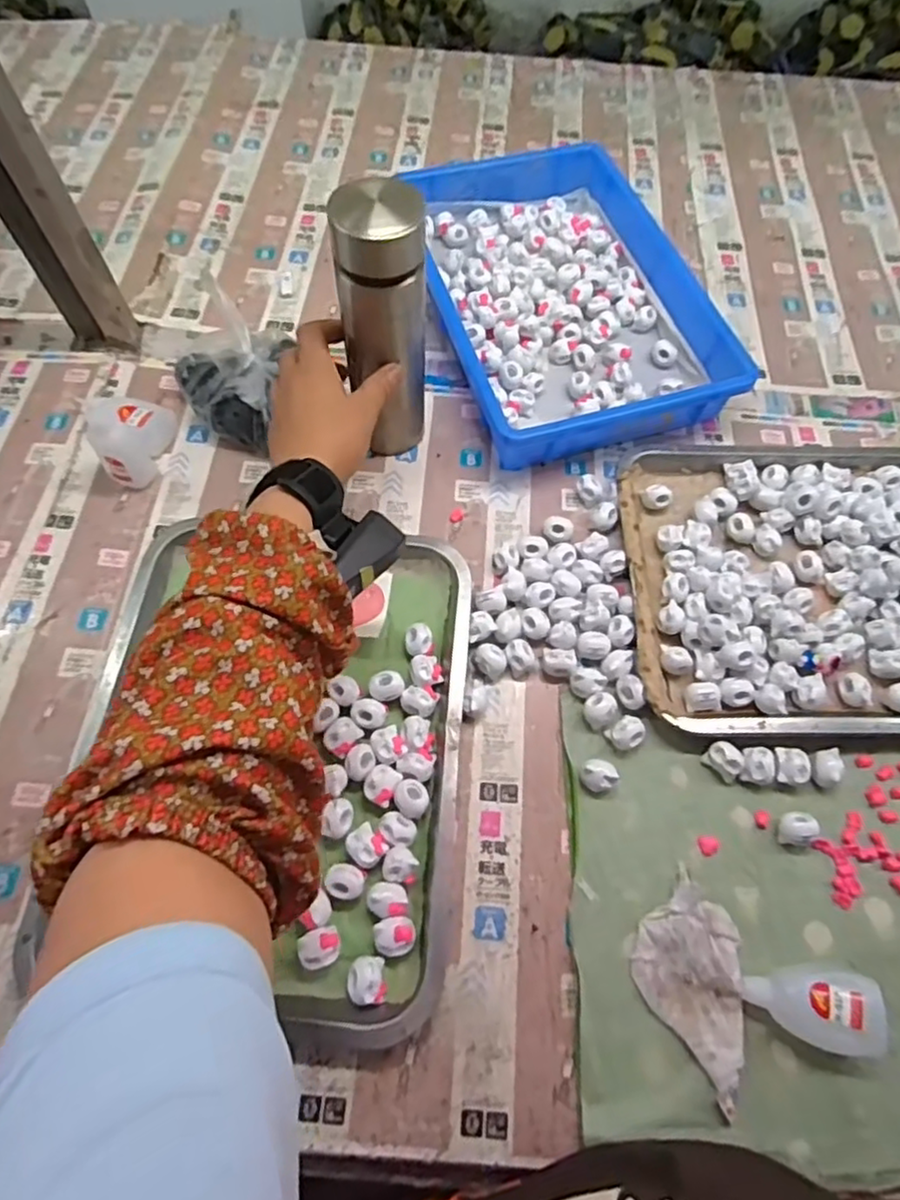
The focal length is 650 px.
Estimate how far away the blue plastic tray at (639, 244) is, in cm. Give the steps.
Endpoints: (519, 153), (639, 440)
Actual size ≈ 30.9 cm
Size in pixels = √((639 − 519)² + (440 − 153)²) = 311 px
Depth = focal length × actual size ÷ size in pixels = 650 × 30.9 ÷ 311 = 64.6 cm
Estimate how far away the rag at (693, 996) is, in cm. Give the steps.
Endpoints: (680, 868), (730, 1122)
Actual size ≈ 16.3 cm
Size in pixels = √((730 − 680)² + (1122 − 868)²) = 259 px
Depth = focal length × actual size ÷ size in pixels = 650 × 16.3 ÷ 259 = 40.9 cm
